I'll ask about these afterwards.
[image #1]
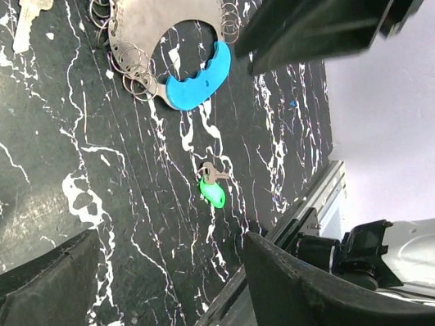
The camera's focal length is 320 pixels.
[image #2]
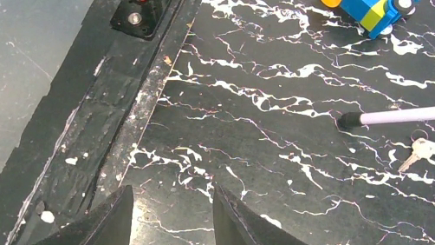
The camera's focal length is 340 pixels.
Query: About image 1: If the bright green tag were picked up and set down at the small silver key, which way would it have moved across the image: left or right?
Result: Left
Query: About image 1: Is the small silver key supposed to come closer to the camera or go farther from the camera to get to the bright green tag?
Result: Farther
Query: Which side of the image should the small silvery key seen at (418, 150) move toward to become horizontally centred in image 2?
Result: Left
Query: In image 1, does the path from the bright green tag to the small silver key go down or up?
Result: Up
